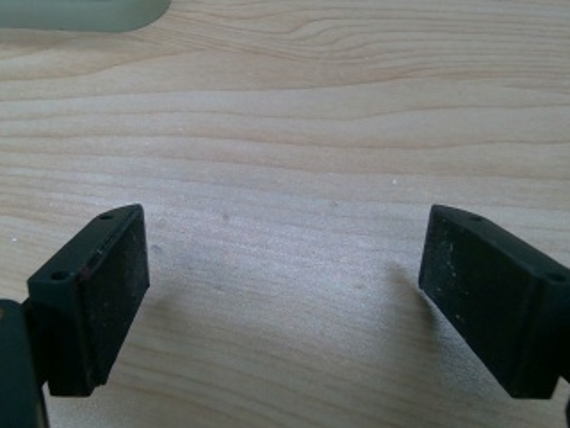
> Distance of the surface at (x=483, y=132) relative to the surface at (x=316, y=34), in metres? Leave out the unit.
0.074
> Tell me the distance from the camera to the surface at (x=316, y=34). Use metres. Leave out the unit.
0.159
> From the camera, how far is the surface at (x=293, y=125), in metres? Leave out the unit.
0.136
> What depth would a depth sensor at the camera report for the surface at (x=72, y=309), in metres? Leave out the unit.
0.059
